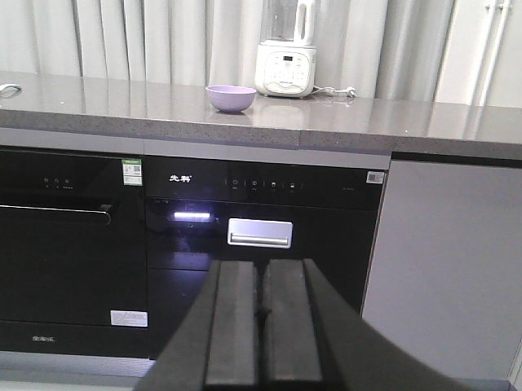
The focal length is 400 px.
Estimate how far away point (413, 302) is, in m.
1.117
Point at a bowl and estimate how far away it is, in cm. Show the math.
Pixel: (227, 98)
Edges: (210, 98), (254, 98)
Size in pixels = 254 - 210 = 44 px
True size ≈ 11.2 cm
Depth = focal length * true size / size in pixels = 400 * 11.2 / 44 = 101.8 cm
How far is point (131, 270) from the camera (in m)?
1.063
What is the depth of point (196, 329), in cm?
8.2
